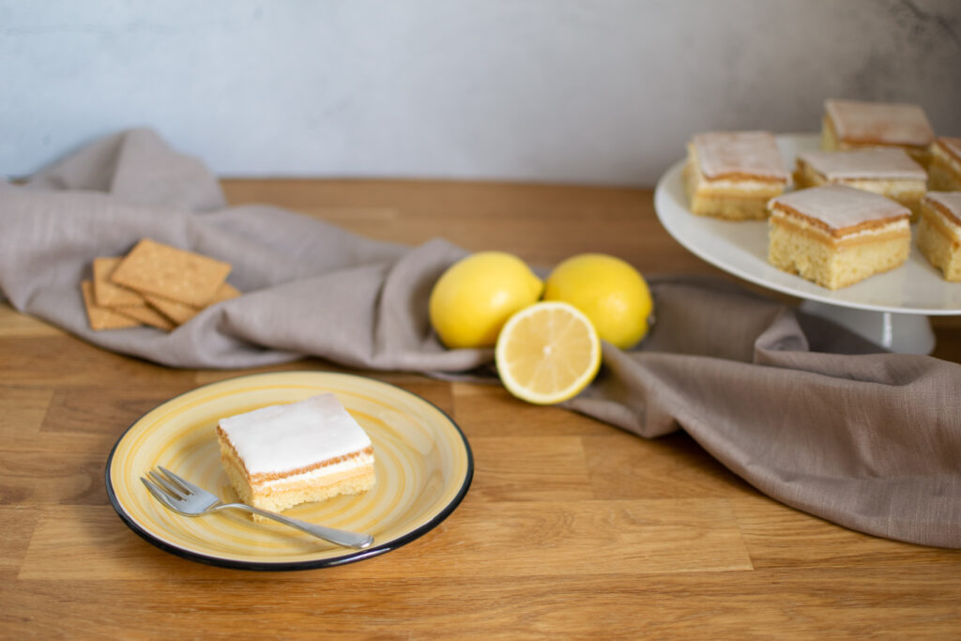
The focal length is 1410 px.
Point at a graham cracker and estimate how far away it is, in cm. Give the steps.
Location: (171, 273)
Endpoints: (117, 266), (225, 280)
Apparent size = √((225 - 117)² + (280 - 266)²) = 109 px
Real size ≈ 7.4 cm
Distance from the camera = focal length · real size / apparent size = 1410 · 7.4 / 109 = 95.7 cm
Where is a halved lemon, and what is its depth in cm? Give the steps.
Location: (548, 353)
Endpoints: (501, 377), (594, 328)
Apparent size = √((594 - 501)² + (377 - 328)²) = 105 px
Real size ≈ 6.7 cm
Distance from the camera = focal length · real size / apparent size = 1410 · 6.7 / 105 = 90.0 cm
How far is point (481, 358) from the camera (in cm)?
92.6
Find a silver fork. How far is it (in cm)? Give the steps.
Location: (211, 504)
Endpoints: (141, 479), (373, 542)
Apparent size = √((373 - 141)² + (542 - 479)²) = 240 px
Real size ≈ 13.0 cm
Distance from the camera = focal length · real size / apparent size = 1410 · 13.0 / 240 = 76.4 cm
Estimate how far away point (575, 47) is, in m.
1.19
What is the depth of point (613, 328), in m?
0.93
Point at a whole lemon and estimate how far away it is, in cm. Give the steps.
Location: (480, 297)
Endpoints: (434, 329), (527, 267)
Apparent size = √((527 - 434)² + (329 - 267)²) = 112 px
Real size ≈ 7.4 cm
Distance from the camera = focal length · real size / apparent size = 1410 · 7.4 / 112 = 93.2 cm
